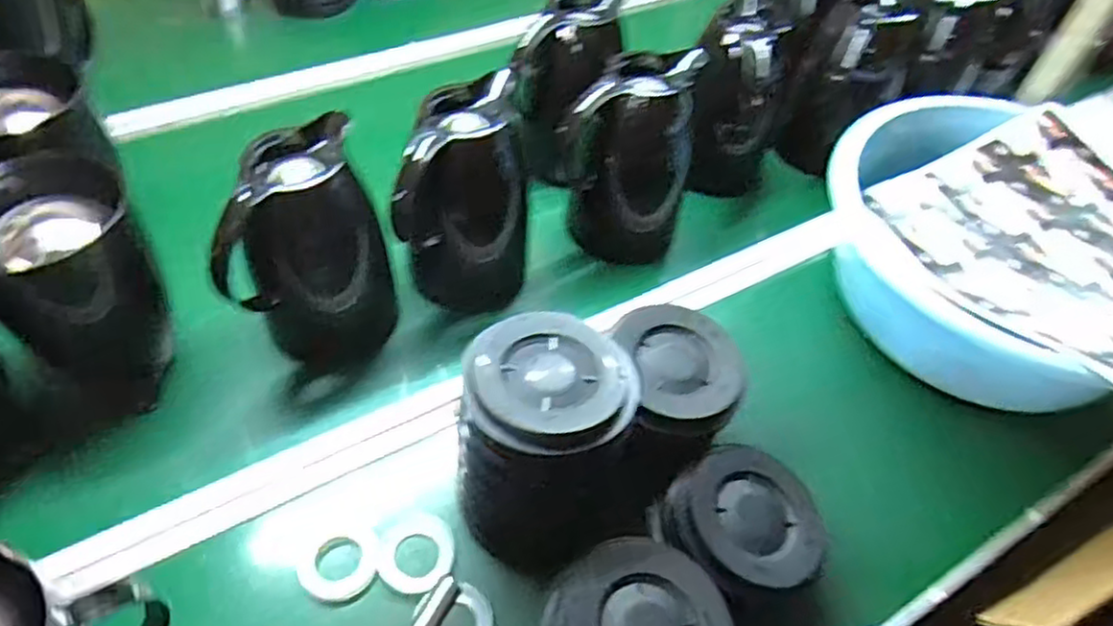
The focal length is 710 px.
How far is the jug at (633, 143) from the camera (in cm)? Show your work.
Edges: (643, 51), (609, 263)
Physical size ≈ 22.5 cm
Size in the image = √((643 − 609)² + (263 − 51)²) = 215 px
Depth = focal length × physical size ÷ size in the image = 710 × 22.5 ÷ 215 = 74.3 cm
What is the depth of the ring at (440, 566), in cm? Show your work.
Edges: (417, 515), (416, 595)
Physical size ≈ 6.3 cm
Size in the image = √((417 − 416)² + (595 − 515)²) = 80 px
Depth = focal length × physical size ÷ size in the image = 710 × 6.3 ÷ 80 = 55.9 cm
